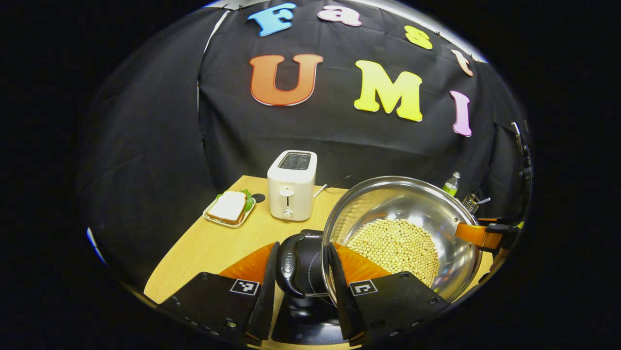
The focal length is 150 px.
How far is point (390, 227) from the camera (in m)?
0.224
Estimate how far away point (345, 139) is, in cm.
61.2
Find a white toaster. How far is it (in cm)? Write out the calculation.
Position in the image: (292, 170)
Edges: (267, 182), (313, 187)
Size in pixels = √((313 − 267)² + (187 − 182)²) = 46 px
Real size ≈ 11.0 cm
Depth = focal length × real size / size in pixels = 150 × 11.0 / 46 = 35.9 cm
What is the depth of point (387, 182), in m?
0.234
